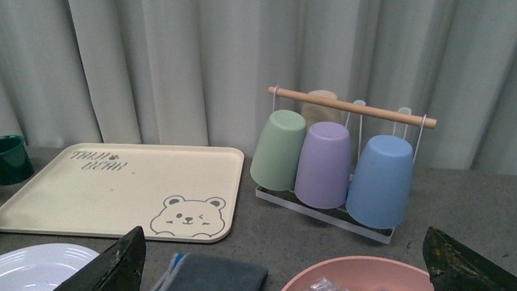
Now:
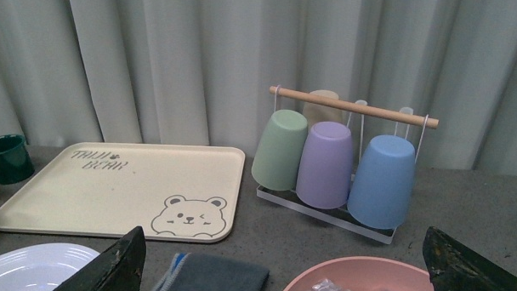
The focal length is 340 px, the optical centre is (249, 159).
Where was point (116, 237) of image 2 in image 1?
[115, 238]
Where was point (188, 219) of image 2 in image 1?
[187, 220]
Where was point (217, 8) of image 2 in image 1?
[215, 8]
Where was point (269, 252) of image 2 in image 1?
[267, 252]
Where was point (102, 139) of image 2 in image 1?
[101, 140]
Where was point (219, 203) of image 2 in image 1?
[218, 204]
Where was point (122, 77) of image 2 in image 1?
[121, 77]
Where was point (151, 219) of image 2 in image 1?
[150, 219]
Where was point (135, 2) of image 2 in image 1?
[134, 3]
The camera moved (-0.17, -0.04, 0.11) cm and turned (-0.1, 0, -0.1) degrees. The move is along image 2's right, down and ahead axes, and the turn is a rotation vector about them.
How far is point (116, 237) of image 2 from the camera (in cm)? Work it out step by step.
In image 1: (115, 238)
Lens distortion: small
Without the rotation = (115, 238) rotated by (0.1, 0, 0.1) degrees = (115, 237)
Parallax in x = 115 - 116 = -1 px, too small to triangulate
Depth by eye ≈ 51.0 cm
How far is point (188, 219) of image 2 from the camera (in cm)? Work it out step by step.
In image 1: (187, 220)
Lens distortion: small
Without the rotation = (187, 220) rotated by (0.1, 0, 0.1) degrees = (187, 219)
Parallax in x = 187 - 188 = -1 px, too small to triangulate
Depth by eye ≈ 53.4 cm
